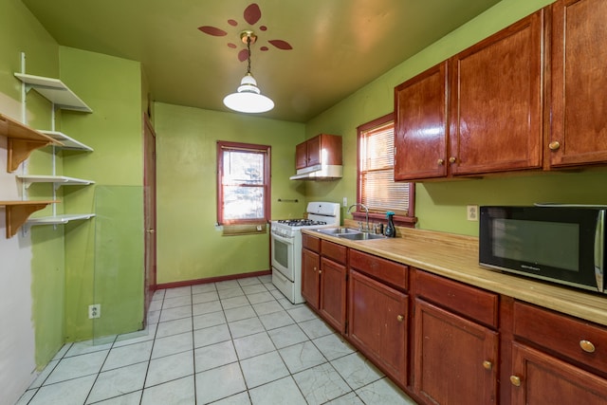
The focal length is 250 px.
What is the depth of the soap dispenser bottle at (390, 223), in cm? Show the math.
Edge pixels: (391, 211), (390, 237)
Actual size ≈ 25.2 cm
Size in pixels = sqrt((391 - 390)^2 + (237 - 211)^2) = 26 px
Distance = focal length * actual size / size in pixels = 250 * 25.2 / 26 = 242.3 cm
